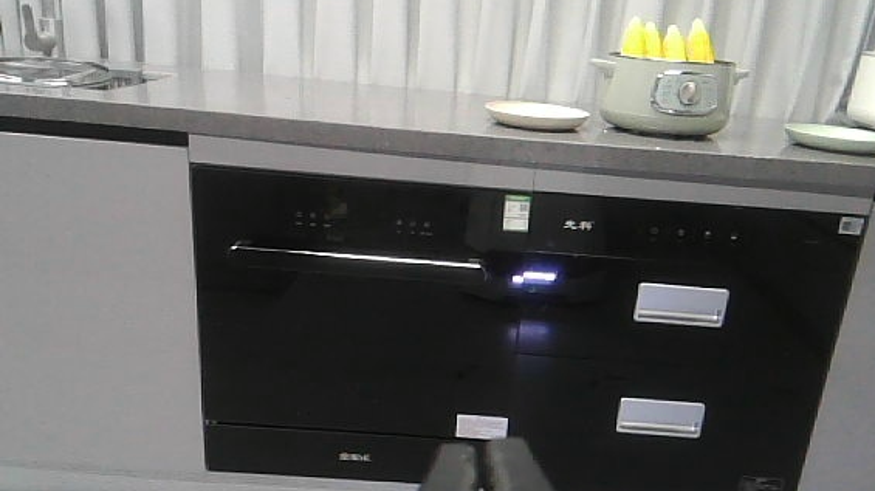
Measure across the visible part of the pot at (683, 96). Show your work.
Physical size ≈ 22.8 cm
Edges: (604, 91), (730, 100)
Apparent size = √((730 − 604)² + (100 − 91)²) = 126 px
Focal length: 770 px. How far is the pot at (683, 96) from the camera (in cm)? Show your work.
Depth = focal length × physical size ÷ apparent size = 770 × 22.8 ÷ 126 = 139.3 cm
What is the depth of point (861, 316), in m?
1.413
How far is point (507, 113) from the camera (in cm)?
137.3
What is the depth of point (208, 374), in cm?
144.3
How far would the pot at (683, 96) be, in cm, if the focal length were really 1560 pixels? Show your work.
Depth = focal length × physical size ÷ apparent size = 1560 × 22.8 ÷ 126 = 282.3 cm
